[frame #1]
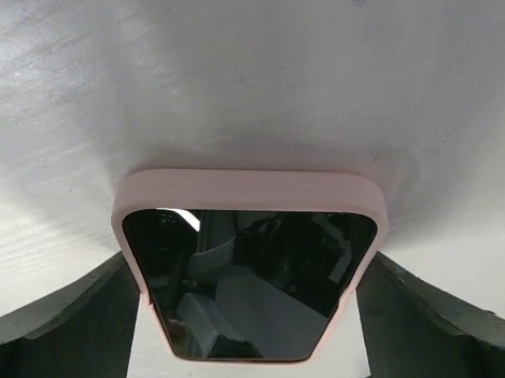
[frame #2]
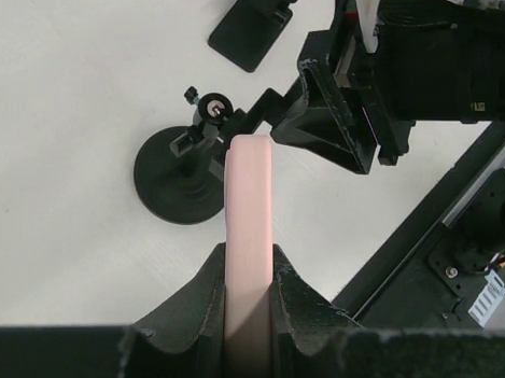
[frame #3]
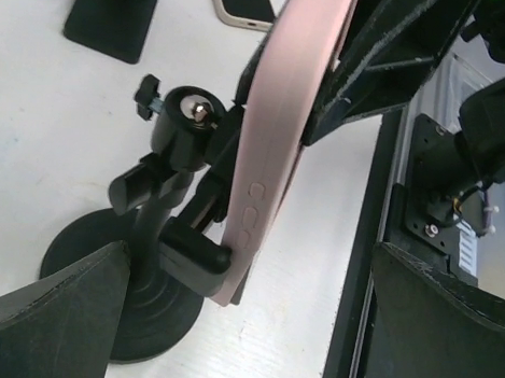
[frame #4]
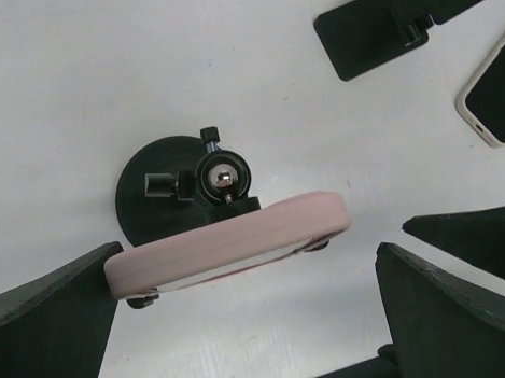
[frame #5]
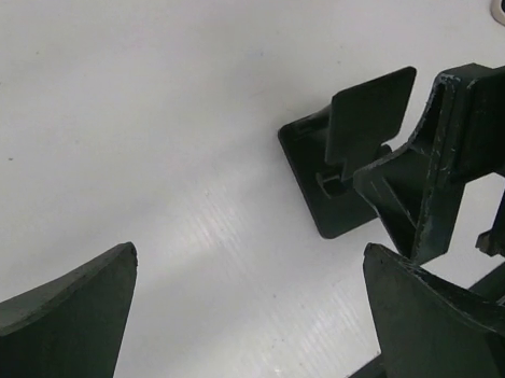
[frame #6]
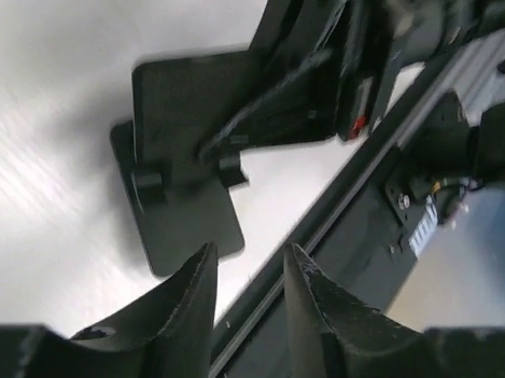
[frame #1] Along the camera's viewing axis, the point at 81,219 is 12.9 centimeters out.
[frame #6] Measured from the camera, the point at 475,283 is 60.7 centimeters away.
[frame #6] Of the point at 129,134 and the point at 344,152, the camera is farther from the point at 344,152.
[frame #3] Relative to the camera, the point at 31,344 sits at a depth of 8.3 centimeters.
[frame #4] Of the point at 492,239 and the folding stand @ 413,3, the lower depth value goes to the point at 492,239.
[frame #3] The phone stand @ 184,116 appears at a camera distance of 16.7 centimeters.
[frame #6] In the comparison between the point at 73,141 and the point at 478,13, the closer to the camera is the point at 478,13.
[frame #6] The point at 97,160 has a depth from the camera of 29.1 centimeters.
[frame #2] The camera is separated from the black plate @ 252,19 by 54.4 centimeters.
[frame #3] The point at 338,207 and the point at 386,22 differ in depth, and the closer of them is the point at 386,22.
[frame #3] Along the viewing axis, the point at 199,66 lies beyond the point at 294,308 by 7.4 centimeters.
